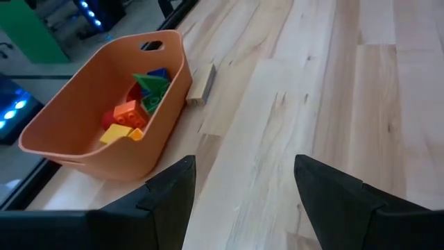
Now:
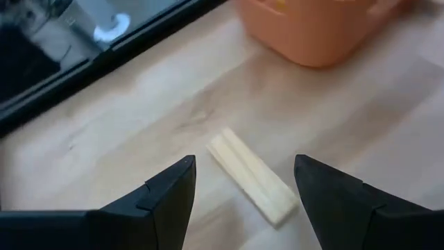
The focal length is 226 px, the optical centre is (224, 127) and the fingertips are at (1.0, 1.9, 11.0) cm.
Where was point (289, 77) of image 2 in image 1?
[128, 188]
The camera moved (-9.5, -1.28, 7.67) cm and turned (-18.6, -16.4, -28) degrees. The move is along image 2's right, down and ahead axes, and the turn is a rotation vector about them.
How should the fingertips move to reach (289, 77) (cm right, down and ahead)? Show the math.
Same point in image 1: (128, 188)
Lens distortion: small
With the camera's turn undone = (128, 188) rotated by (18.6, 16.4, 28) degrees = (198, 81)
Shift in x = 198 − 289 = -91 px
Pixels from centre = 198 − 224 = -26 px
Depth = (focal length × move right − pixels from centre × move ahead) / shift = (226 × (-9.5) − (-26) × 7.67) / (-91) = (-2147 − (-199.42)) / (-91) = -1947.58 / (-91) = 21.4 cm
Right of the camera = (x − centre x) × depth / focal length = (289 − 224) × 21.4 / 226 = 6.2 cm
Down from the camera = (y − centre y) × depth / focal length = (77 − 127) × 21.4 / 226 = -4.7 cm
Offset = (right, down, depth) − fingertips = (6.2, -4.7, 21.4) − (1.0, 1.9, 11.0) = (5.2, -6.6, 10.4) cm
Between the fingers? no
